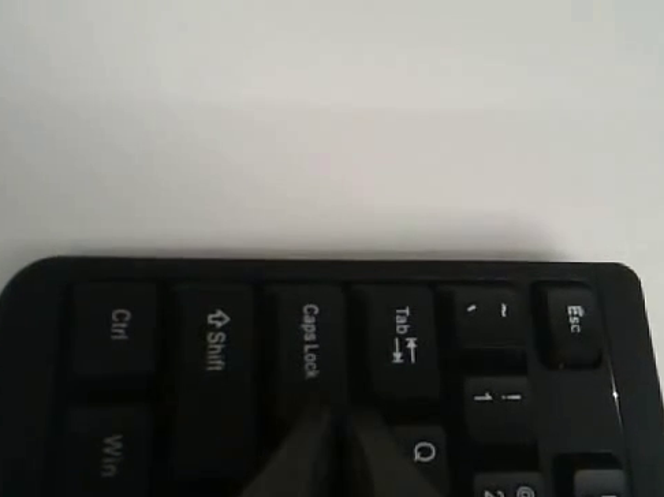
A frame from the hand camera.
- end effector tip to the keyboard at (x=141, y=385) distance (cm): 4.2
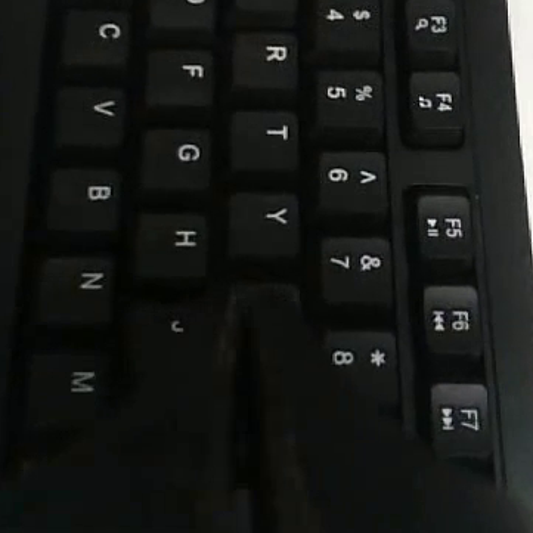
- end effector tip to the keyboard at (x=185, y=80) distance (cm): 7.0
